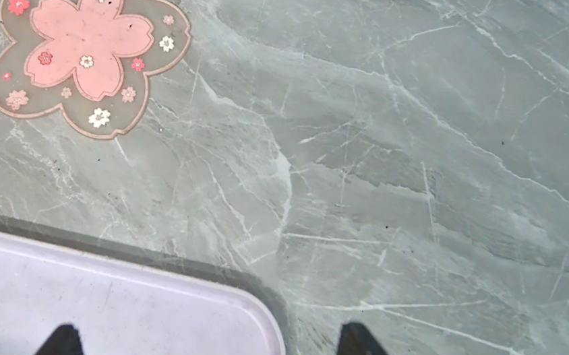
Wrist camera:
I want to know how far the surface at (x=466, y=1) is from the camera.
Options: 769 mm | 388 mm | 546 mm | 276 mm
388 mm
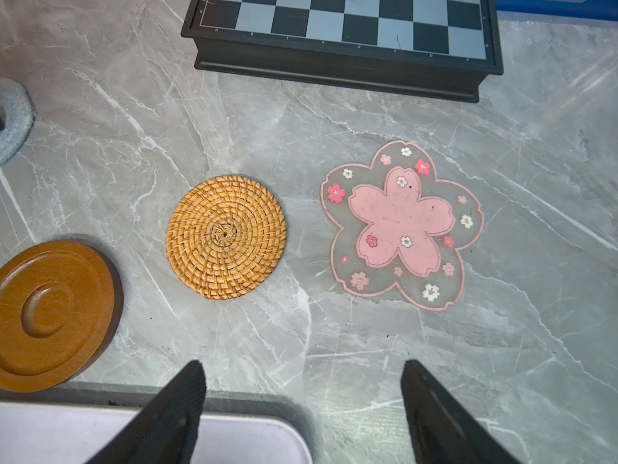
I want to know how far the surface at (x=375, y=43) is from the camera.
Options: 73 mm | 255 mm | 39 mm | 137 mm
255 mm
